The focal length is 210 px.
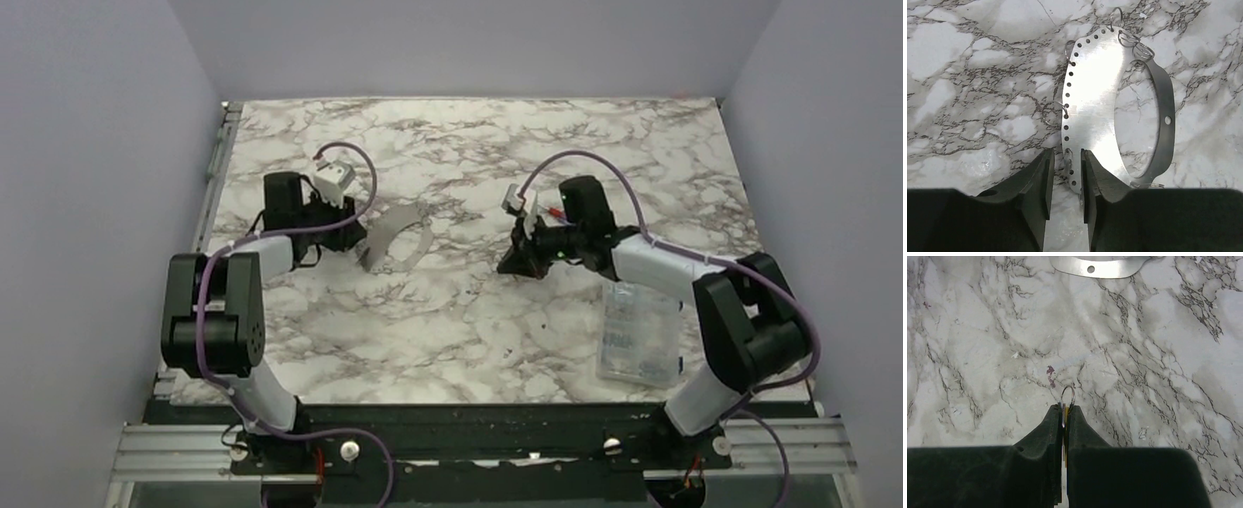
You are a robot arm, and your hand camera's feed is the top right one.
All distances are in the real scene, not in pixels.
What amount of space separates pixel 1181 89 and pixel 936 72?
0.233 m

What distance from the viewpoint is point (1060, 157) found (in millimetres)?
184

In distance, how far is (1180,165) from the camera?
209 millimetres

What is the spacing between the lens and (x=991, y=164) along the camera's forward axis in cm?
17.1

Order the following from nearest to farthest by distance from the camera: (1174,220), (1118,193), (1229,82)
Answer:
1. (1174,220)
2. (1118,193)
3. (1229,82)

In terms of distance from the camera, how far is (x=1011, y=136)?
6.96 inches

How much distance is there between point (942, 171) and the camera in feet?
0.534

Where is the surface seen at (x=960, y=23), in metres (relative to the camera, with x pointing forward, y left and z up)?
(0.177, 0.101, 0.091)

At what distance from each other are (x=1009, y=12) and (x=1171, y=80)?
17.4cm

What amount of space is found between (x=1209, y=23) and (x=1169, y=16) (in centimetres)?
5.2

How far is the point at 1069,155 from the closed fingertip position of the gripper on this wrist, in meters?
0.036

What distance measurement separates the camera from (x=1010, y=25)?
0.186m

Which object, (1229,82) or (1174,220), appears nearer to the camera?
(1174,220)

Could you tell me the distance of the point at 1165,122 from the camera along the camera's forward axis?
0.210 meters

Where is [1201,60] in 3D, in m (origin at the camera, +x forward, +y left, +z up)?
(0.228, -0.139, 0.076)

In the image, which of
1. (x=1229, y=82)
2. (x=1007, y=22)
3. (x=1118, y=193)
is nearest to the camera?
(x=1118, y=193)

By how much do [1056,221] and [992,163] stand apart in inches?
2.93

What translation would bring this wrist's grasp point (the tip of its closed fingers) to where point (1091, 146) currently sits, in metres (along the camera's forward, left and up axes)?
(0.040, -0.020, 0.003)

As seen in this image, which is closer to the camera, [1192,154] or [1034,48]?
[1034,48]

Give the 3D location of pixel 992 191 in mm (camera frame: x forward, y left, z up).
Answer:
(74, 30, -23)

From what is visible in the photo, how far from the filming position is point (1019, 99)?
7.14 inches

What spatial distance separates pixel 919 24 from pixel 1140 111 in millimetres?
210

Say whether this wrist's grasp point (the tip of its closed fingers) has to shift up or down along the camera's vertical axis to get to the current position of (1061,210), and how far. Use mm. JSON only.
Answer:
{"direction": "down", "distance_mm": 53}

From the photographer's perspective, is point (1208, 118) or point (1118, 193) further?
point (1208, 118)

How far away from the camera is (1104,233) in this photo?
0.059m

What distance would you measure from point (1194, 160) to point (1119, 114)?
9.5cm

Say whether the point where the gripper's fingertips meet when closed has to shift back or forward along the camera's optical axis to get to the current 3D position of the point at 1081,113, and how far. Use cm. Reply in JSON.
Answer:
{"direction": "forward", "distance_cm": 4.3}
